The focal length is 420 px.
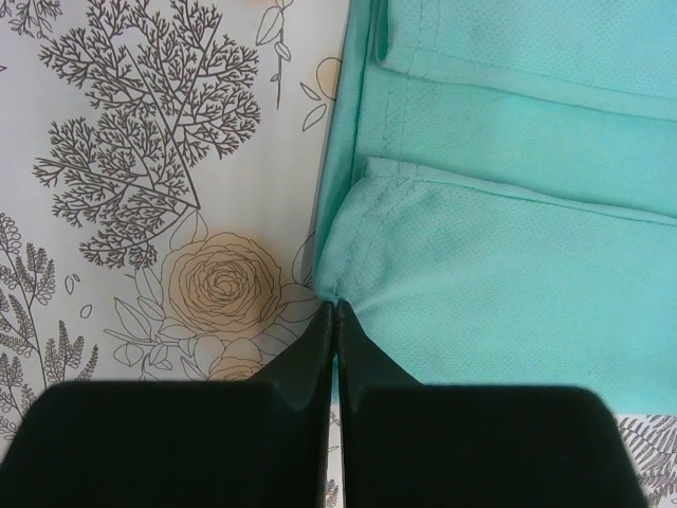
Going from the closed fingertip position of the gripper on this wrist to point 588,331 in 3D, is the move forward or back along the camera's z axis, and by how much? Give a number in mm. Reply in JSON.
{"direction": "forward", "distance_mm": 19}

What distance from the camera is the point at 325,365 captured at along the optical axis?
9.2cm

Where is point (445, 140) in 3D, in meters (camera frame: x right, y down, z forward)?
(0.036, -0.040, 0.139)

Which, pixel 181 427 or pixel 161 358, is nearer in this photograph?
pixel 181 427

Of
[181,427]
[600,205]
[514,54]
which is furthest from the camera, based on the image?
[600,205]

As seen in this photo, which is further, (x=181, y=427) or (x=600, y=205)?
(x=600, y=205)

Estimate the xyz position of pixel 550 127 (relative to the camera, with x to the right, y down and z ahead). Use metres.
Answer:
(0.074, -0.046, 0.143)

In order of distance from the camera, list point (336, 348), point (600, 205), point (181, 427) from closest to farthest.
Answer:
point (181, 427)
point (336, 348)
point (600, 205)

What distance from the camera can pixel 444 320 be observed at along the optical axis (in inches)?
6.18

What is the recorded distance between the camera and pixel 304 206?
0.14 metres

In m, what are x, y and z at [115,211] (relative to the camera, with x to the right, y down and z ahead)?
(-0.070, -0.015, 0.130)

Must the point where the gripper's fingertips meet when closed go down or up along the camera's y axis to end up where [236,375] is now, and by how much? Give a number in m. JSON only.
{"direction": "down", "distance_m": 0.024}

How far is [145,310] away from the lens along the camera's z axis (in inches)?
5.57

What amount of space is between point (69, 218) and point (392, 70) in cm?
11.1

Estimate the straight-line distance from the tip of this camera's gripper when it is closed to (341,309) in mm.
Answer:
15

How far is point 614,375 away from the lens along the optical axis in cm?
17.7

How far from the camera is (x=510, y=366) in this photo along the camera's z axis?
0.17 m

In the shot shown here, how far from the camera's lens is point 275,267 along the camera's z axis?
0.14m

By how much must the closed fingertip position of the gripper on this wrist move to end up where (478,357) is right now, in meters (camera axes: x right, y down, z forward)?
(0.057, 0.020, 0.015)

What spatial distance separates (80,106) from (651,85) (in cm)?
18.6

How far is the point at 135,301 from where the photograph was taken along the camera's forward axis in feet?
0.46

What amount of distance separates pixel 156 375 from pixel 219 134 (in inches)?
3.46

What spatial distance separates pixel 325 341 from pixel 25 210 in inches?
3.97

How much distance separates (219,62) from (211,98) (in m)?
0.01

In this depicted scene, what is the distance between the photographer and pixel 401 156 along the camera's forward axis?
13.9cm

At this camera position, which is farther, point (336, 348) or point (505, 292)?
point (505, 292)

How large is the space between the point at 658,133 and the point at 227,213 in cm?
15.7
